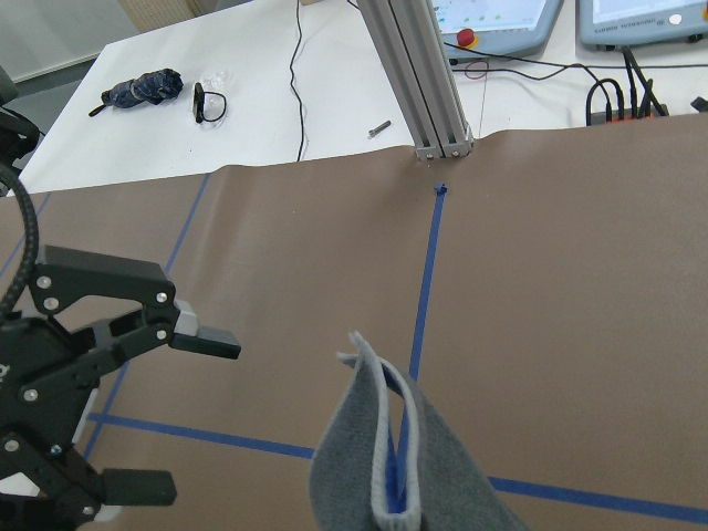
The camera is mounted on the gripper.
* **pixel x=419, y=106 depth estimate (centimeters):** 58.1
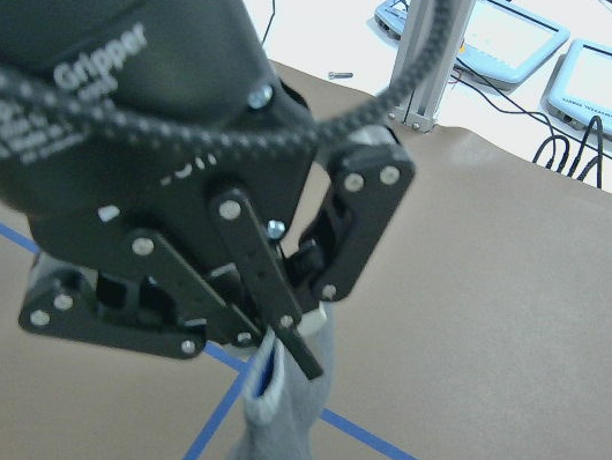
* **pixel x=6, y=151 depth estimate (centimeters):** 10.4
